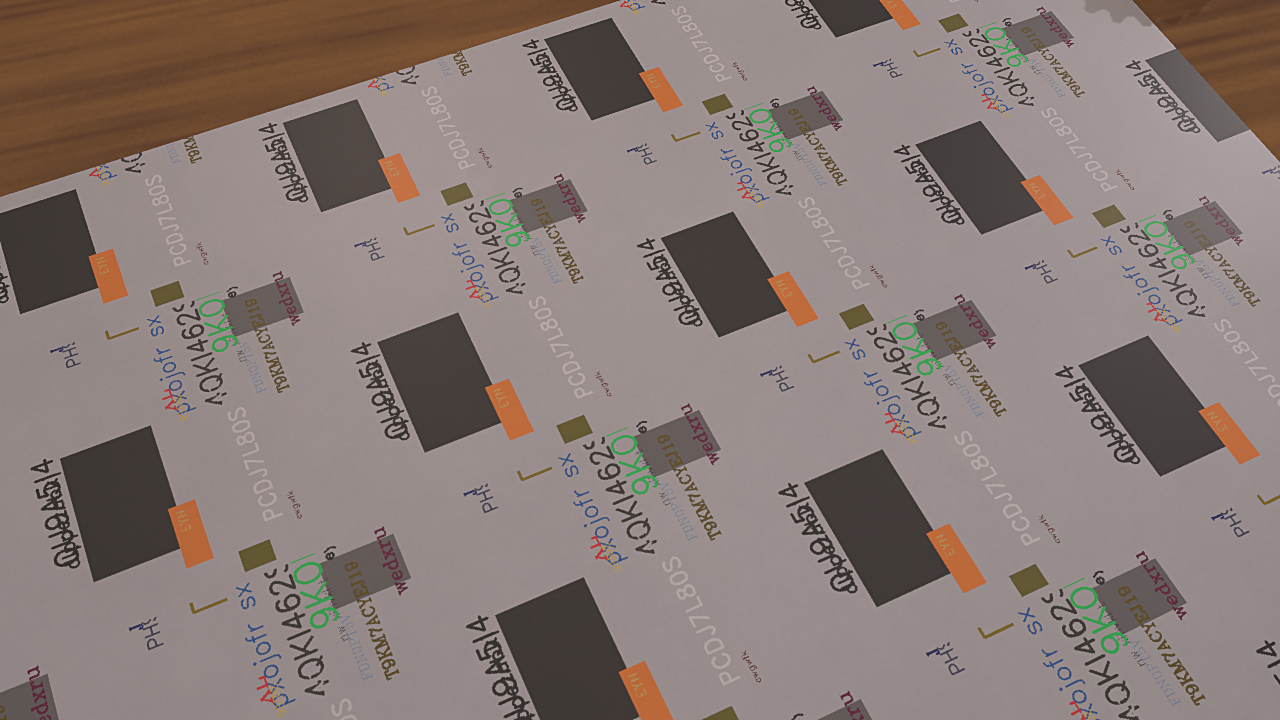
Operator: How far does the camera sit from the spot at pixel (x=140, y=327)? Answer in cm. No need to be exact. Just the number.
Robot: 22
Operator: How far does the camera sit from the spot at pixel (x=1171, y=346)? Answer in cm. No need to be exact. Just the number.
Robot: 22
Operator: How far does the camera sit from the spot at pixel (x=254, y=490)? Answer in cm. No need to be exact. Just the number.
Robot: 20
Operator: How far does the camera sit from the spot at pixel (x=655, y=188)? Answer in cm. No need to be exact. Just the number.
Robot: 24
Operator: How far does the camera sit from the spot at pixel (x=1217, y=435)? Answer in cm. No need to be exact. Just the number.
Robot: 21
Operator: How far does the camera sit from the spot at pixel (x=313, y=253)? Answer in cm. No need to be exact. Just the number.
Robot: 23
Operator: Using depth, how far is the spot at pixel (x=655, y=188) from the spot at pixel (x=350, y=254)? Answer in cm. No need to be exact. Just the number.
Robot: 5
